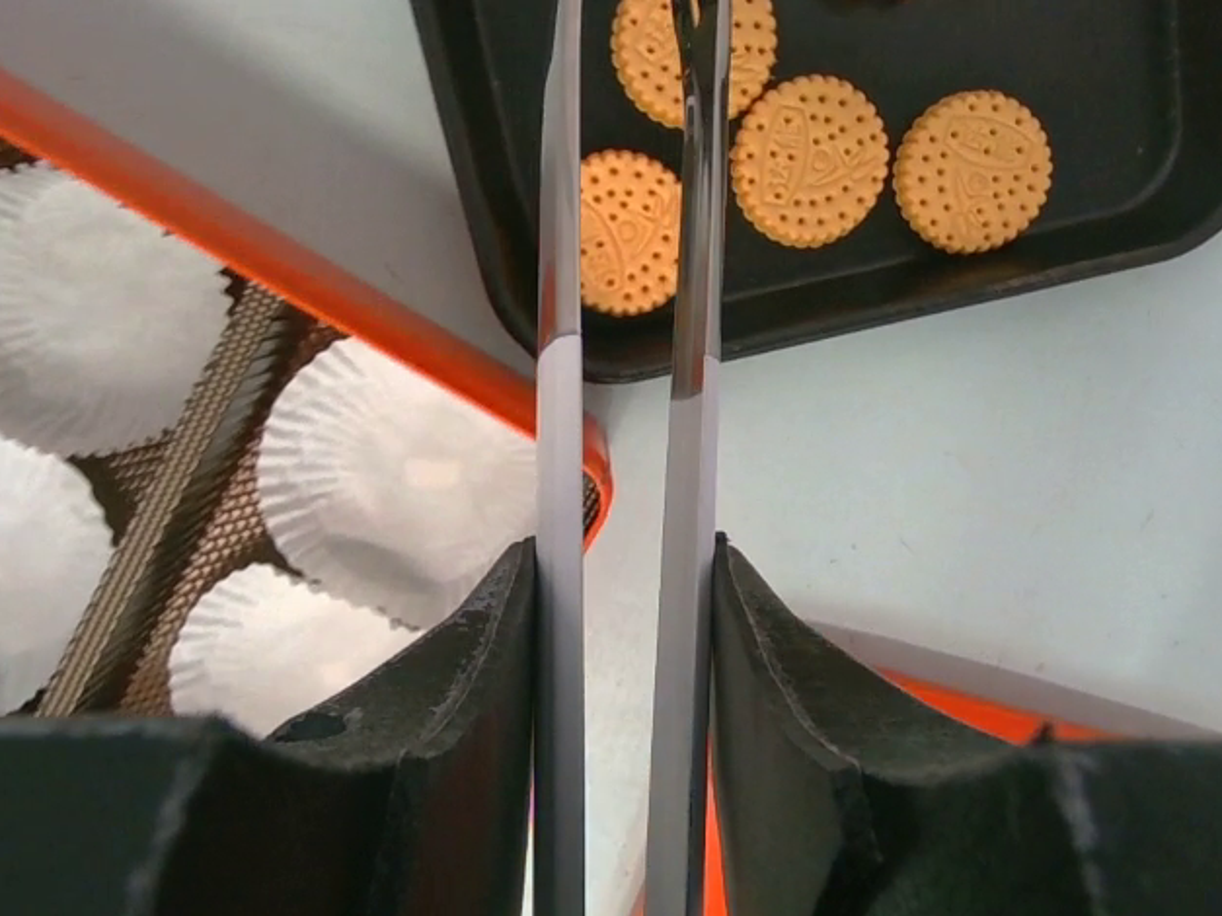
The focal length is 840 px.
1. Suppose a fan blew on the fish cookie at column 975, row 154 from the side that faces away from the centre of the picture. Which way would it get pushed, right or left?
A) left
B) right
A
2. After a top-bottom mirror of this image, would the fish cookie sit in the left or right half?
A) left
B) right
B
